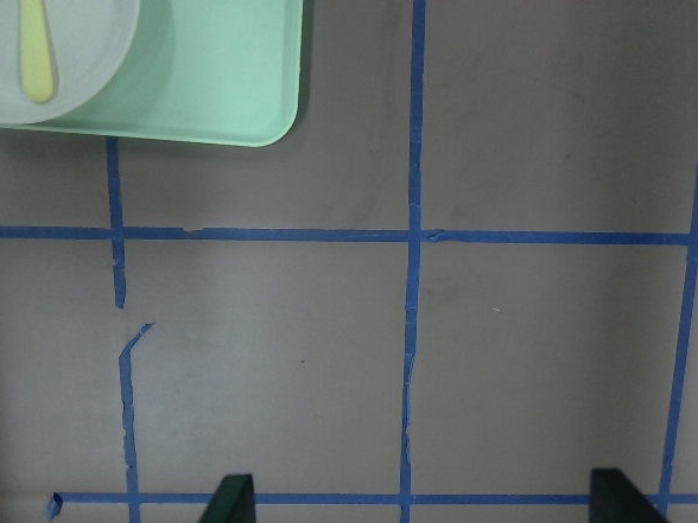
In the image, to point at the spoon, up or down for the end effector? up
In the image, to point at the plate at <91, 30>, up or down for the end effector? up
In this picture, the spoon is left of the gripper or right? left
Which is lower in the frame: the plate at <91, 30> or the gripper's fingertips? the gripper's fingertips
